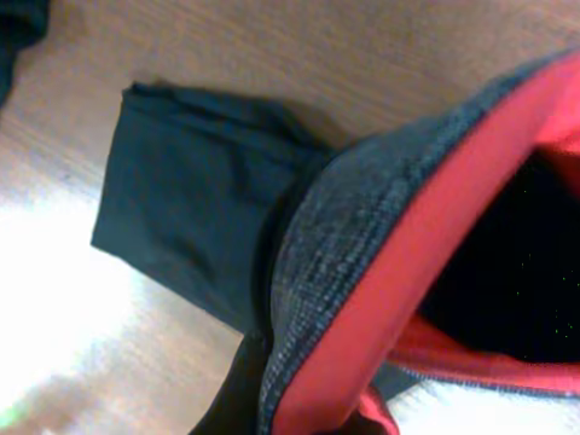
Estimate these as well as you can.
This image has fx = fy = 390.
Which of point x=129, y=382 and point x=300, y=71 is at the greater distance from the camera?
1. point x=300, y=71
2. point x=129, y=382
2
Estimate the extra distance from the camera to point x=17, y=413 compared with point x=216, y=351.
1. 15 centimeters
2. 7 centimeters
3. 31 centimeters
2
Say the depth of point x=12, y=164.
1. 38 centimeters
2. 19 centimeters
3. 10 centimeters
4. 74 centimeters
1
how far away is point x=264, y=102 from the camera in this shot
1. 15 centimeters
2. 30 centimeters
2
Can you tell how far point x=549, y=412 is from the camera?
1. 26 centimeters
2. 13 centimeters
1
